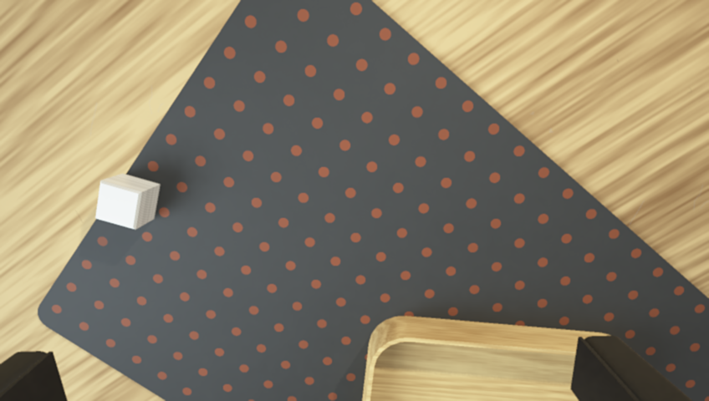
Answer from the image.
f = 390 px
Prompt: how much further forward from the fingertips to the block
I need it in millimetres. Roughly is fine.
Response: Approximately 113 millimeters

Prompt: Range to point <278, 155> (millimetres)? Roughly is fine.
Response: Approximately 201 millimeters

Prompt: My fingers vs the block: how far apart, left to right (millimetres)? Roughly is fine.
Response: 102 millimeters to the left

